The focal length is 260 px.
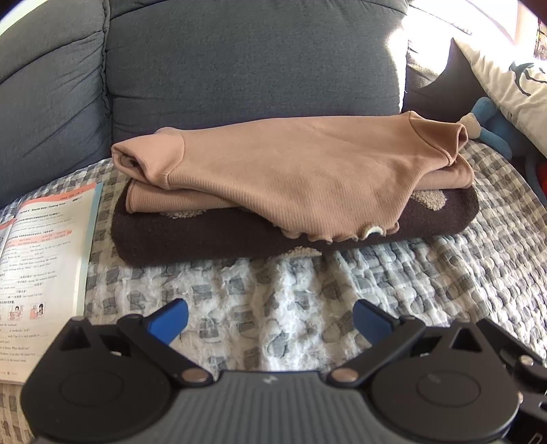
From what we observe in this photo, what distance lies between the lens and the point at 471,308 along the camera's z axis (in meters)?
0.189

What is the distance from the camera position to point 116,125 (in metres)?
0.363

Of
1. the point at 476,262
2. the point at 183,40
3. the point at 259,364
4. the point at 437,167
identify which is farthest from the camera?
the point at 183,40

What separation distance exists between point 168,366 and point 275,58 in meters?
0.394

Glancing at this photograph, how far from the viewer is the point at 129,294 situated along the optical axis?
0.215m

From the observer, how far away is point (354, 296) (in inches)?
8.11

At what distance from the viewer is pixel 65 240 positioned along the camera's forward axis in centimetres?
25.6

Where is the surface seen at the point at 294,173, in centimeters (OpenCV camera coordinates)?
(2.1, -5.6, 20.6)

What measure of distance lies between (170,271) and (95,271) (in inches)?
3.68

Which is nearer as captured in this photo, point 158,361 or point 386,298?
point 158,361

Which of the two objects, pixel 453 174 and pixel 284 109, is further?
pixel 284 109

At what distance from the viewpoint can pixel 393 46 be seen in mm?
323

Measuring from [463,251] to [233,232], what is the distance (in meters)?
0.266

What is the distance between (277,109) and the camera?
0.351 metres

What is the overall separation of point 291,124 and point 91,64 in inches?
15.45

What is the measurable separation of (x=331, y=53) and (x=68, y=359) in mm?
448

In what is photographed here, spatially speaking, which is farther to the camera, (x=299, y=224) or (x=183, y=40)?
(x=183, y=40)

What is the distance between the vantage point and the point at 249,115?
13.80 inches

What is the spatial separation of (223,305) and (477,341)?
191mm

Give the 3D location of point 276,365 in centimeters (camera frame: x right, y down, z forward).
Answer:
(0.6, 9.5, 17.9)

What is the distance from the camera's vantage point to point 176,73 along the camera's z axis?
0.305 metres

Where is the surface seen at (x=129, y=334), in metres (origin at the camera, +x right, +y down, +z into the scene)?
(-0.048, 0.032, 0.075)

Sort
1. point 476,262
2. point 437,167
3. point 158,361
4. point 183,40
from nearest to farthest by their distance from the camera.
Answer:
point 158,361, point 437,167, point 476,262, point 183,40
